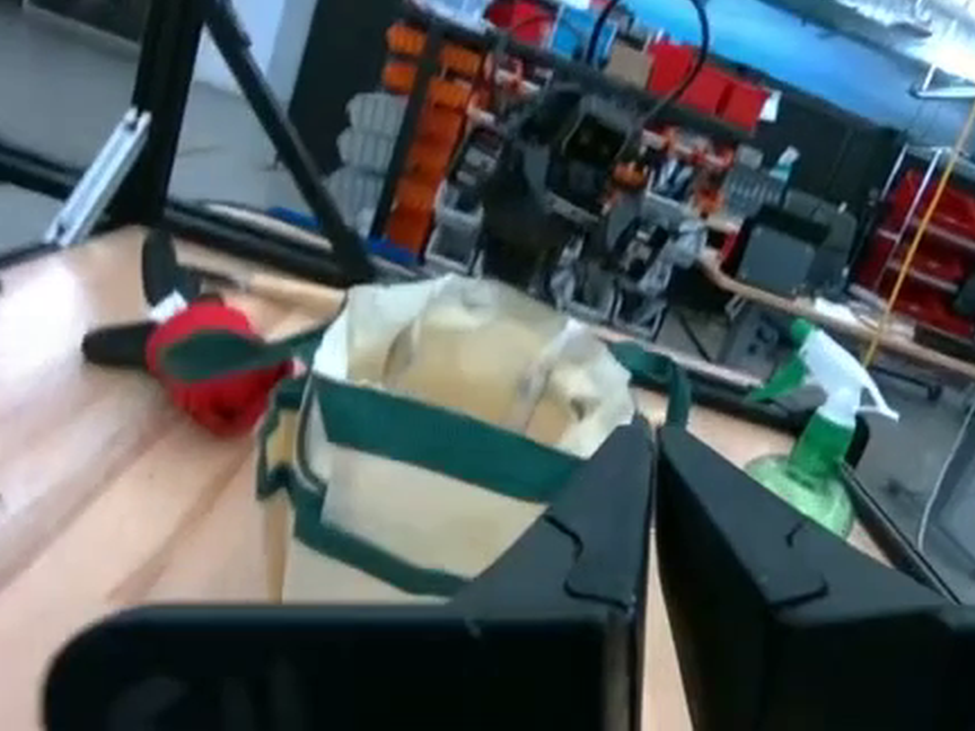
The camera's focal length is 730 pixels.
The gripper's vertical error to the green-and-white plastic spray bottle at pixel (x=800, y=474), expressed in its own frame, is 8.6 inches down.
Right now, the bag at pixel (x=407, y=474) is 5.6 inches from the gripper tips.
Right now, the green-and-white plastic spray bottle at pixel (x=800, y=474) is 17.1 inches from the gripper tips.
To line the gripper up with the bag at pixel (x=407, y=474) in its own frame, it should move 2.5 inches left and 2.7 inches down.
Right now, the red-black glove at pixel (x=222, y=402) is 15.0 inches from the gripper tips.
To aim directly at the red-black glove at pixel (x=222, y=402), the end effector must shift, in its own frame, down.
